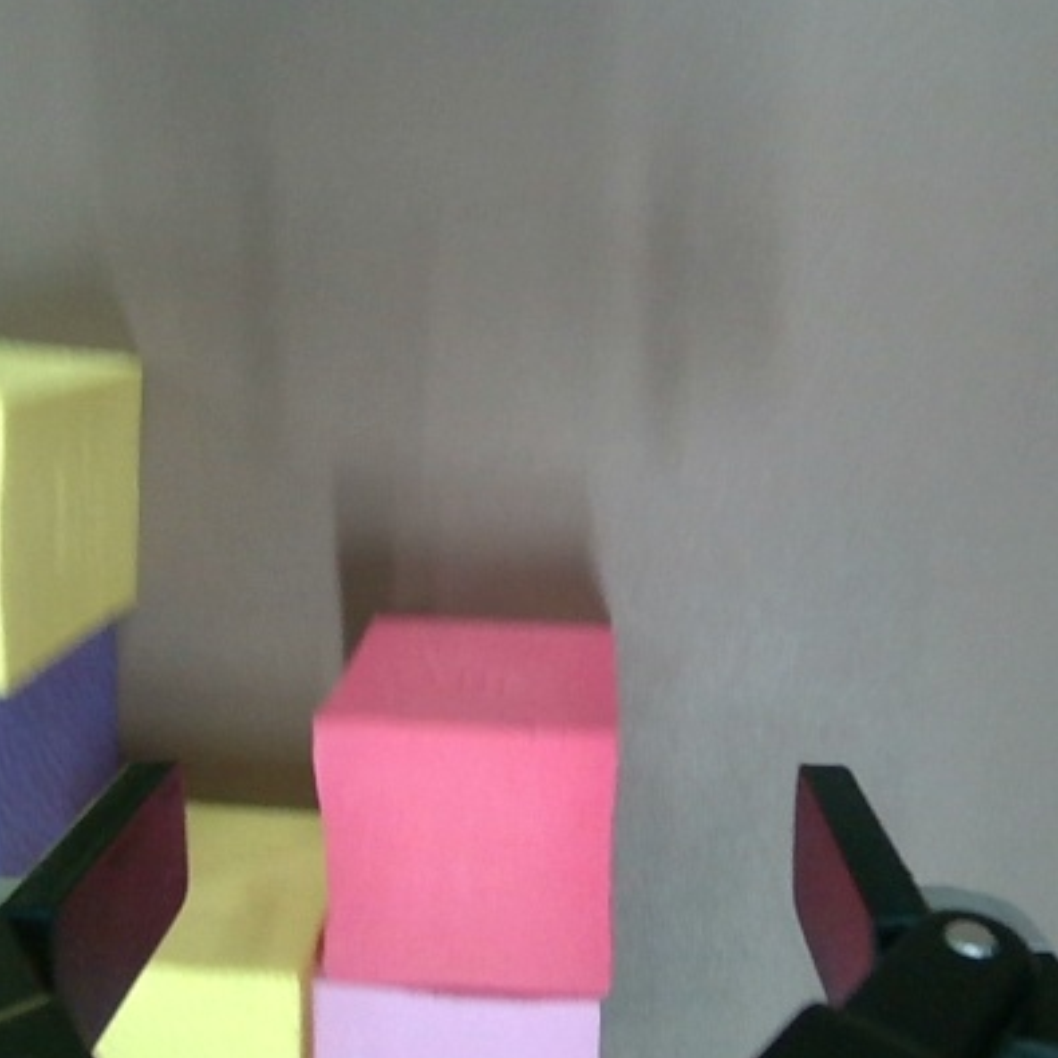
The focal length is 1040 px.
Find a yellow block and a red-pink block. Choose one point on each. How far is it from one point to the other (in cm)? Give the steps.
Yellow block: pixel (220, 995), depth ≈ 21.3 cm
Red-pink block: pixel (467, 735), depth ≈ 19.6 cm
Offset across the image ≈ 7.9 cm
Depth offset = 21.3 - 19.6 = 1.7 cm
Distance = sqrt(offset across the image^2 + depth offset^2) = sqrt(7.9^2 + 1.7^2) = 8.1 cm
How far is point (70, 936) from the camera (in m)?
0.116
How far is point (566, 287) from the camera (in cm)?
24.7
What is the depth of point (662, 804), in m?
0.269
